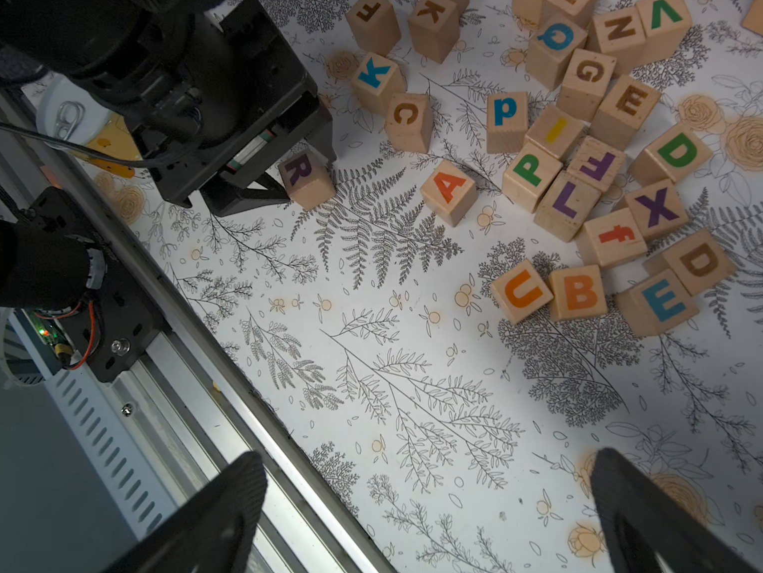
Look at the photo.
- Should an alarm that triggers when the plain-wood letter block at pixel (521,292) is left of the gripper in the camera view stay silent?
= yes
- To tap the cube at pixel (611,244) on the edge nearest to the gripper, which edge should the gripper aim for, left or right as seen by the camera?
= left
